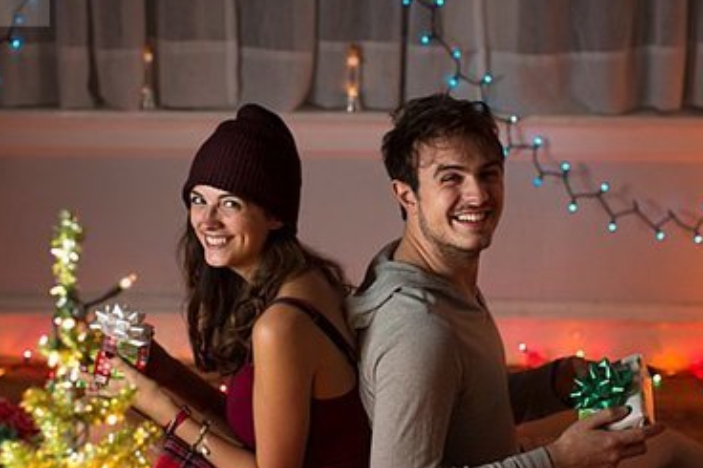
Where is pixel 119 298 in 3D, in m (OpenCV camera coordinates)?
(-0.64, 0.18, 4.22)

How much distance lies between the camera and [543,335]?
4.15m

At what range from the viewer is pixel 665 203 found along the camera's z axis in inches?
162

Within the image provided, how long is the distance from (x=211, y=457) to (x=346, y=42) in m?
1.82

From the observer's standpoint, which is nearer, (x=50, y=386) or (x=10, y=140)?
(x=50, y=386)

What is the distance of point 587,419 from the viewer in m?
2.33

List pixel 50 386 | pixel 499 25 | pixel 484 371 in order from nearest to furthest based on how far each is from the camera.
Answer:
pixel 50 386 < pixel 484 371 < pixel 499 25

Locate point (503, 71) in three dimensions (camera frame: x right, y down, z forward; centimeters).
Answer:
(39, -42, 401)

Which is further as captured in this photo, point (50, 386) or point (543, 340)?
point (543, 340)

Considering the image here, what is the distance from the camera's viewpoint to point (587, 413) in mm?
2403

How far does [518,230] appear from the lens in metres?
4.13

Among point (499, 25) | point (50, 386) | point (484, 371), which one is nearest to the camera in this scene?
point (50, 386)

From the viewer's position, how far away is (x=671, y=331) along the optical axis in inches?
164

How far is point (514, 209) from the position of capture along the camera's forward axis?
4117mm

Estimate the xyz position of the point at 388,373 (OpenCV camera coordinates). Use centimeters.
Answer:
(5, 20, 221)

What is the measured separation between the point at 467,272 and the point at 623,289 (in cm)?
187

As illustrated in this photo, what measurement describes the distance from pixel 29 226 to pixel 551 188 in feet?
4.58

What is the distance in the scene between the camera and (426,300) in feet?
7.47

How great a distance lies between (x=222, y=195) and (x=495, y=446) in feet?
1.92

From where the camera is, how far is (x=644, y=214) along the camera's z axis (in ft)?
13.5

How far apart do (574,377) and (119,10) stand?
185 cm

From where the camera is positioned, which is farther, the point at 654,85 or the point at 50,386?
the point at 654,85

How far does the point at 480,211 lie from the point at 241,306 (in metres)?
0.46
